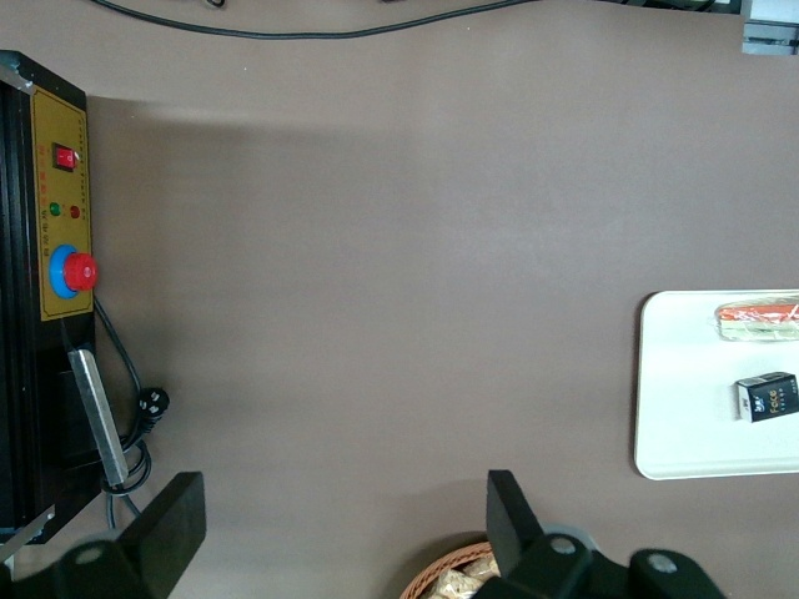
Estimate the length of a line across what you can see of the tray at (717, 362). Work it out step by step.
Actual size ≈ 26.1 cm
Opposite edges: (717, 291), (717, 476)
Size in the image = 476 − 291 = 185 px
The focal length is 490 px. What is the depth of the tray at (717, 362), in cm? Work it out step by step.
Distance = focal length × actual size ÷ size in the image = 490 × 26.1 ÷ 185 = 69.1 cm
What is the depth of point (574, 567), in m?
0.09
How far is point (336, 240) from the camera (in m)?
0.58
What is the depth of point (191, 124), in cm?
55.1
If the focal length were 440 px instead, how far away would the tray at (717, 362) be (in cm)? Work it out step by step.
Distance = focal length × actual size ÷ size in the image = 440 × 26.1 ÷ 185 = 62.1 cm
